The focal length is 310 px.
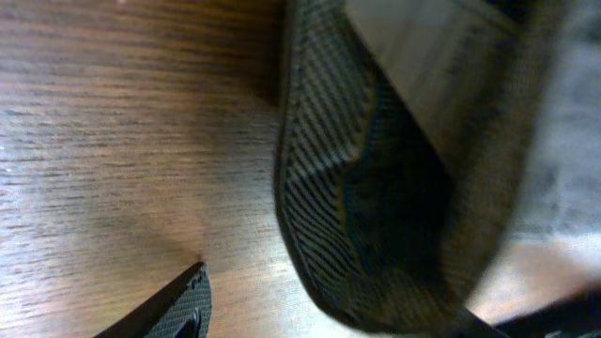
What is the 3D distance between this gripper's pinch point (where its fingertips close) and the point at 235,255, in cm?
2.2

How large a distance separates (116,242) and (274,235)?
4.4 centimetres

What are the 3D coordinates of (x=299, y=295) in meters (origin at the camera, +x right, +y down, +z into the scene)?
(-0.001, 0.053, 0.128)

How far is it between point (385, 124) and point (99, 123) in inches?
2.43

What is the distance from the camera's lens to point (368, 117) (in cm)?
7.1

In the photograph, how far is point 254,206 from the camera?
0.088 metres

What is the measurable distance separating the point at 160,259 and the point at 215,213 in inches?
0.92

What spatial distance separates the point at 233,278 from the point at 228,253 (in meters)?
0.015

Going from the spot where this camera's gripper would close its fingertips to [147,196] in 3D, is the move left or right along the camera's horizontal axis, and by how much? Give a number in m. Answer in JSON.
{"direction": "left", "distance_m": 0.037}

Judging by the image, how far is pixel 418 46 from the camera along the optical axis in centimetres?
6.7

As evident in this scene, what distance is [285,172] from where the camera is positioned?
0.071m

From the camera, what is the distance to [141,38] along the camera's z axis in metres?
0.053

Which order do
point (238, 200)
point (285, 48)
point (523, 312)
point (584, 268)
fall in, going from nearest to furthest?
point (285, 48) < point (238, 200) < point (584, 268) < point (523, 312)

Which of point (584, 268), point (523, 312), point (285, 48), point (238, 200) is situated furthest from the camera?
point (523, 312)

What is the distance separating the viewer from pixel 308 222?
0.245 ft

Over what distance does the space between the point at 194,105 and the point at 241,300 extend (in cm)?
8.4

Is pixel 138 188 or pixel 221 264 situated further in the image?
pixel 221 264

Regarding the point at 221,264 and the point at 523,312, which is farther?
the point at 523,312

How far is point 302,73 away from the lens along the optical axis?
0.063 metres

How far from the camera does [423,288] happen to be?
73 mm

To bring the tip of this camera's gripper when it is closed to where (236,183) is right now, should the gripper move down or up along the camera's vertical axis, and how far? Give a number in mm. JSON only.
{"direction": "up", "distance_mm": 30}

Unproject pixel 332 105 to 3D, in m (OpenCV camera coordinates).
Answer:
(0.007, -0.014, 0.068)

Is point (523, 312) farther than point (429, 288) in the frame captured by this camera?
Yes

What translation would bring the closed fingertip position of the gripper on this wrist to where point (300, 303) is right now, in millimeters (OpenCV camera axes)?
(0, 25, 38)

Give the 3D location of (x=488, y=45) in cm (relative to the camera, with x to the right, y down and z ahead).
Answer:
(4.2, -2.8, 6.8)

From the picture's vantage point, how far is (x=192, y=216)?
0.083 m
